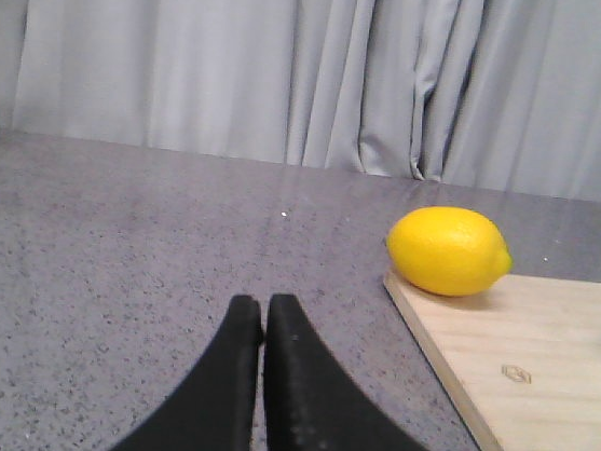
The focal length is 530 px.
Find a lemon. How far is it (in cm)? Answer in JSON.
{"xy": [448, 250], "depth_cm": 37.9}
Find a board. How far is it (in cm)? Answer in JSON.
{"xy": [517, 351], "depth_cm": 35.2}
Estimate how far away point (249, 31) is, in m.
0.714
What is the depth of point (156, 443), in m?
0.065
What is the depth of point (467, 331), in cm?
36.5
